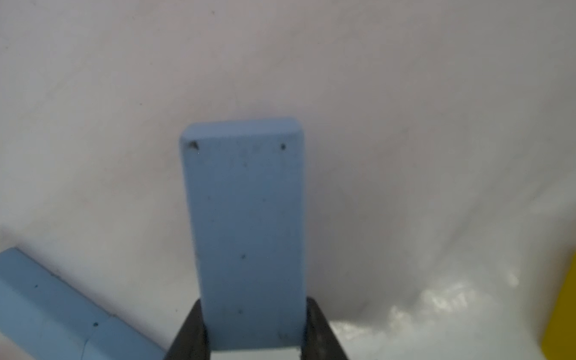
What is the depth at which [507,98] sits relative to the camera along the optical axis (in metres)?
0.08

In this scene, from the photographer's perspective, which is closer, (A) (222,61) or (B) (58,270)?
(A) (222,61)

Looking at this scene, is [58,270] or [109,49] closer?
[109,49]

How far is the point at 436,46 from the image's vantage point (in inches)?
2.93

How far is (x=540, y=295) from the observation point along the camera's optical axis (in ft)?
0.29

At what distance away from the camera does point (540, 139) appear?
7.7cm

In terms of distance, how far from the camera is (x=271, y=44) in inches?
3.17

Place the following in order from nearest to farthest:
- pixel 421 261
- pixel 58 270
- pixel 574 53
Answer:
pixel 574 53, pixel 421 261, pixel 58 270

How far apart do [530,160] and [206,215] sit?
8.1 centimetres

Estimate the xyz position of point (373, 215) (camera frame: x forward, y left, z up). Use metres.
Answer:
(0.091, -0.025, -0.009)

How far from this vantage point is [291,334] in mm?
83

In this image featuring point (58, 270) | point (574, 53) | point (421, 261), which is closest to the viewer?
point (574, 53)

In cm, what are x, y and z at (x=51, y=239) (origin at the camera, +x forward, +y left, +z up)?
(11.8, 10.5, -2.5)

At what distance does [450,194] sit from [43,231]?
0.16 metres

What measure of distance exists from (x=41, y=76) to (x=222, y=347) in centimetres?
11.1

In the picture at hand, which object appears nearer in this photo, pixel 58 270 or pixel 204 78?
pixel 204 78

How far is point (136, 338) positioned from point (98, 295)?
2.6cm

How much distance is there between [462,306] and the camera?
0.309ft

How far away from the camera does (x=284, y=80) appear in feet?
0.27

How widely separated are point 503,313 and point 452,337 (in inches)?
0.59

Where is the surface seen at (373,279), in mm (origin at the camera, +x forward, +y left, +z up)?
(97, -26, -29)

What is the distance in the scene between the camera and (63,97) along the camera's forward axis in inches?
3.82

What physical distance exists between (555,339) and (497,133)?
0.05 m
